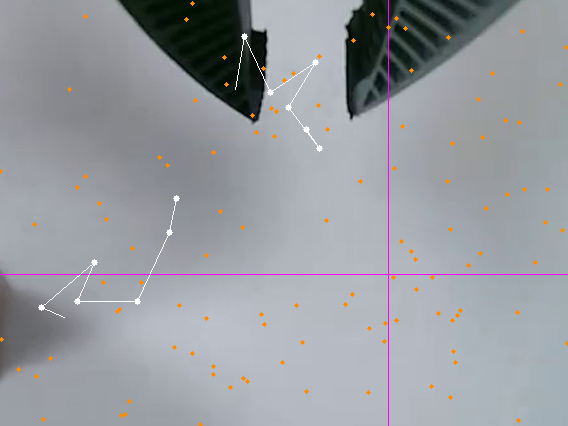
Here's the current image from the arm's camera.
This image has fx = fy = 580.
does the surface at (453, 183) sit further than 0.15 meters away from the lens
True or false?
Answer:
true
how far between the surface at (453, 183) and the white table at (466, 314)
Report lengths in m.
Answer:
approx. 0.083 meters
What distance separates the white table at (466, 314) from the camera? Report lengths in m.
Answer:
approx. 0.341 meters
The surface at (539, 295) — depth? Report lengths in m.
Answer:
approx. 0.351 meters
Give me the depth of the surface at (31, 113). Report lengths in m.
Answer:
approx. 0.255 meters
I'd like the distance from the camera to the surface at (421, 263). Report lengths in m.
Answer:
approx. 0.324 meters
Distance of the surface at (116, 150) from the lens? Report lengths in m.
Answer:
approx. 0.268 meters
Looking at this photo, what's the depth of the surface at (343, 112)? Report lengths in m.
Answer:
approx. 0.290 meters
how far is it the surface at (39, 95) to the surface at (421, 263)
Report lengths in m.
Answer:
approx. 0.211 meters
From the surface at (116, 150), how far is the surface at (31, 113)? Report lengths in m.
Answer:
approx. 0.037 meters
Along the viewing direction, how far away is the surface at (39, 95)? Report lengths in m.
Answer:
approx. 0.254 meters
